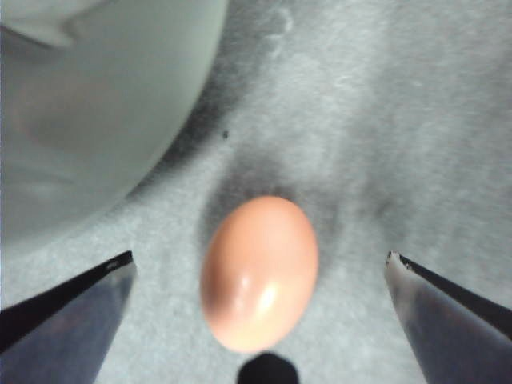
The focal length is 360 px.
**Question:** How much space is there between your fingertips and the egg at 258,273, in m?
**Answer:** 0.009

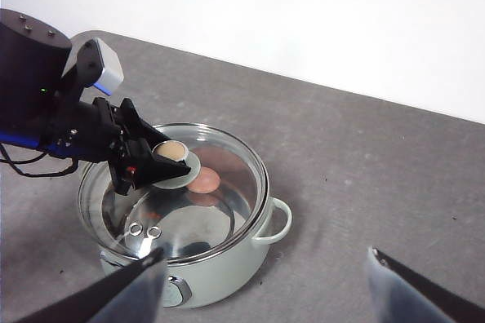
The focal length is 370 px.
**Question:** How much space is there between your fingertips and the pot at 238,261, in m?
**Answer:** 0.330

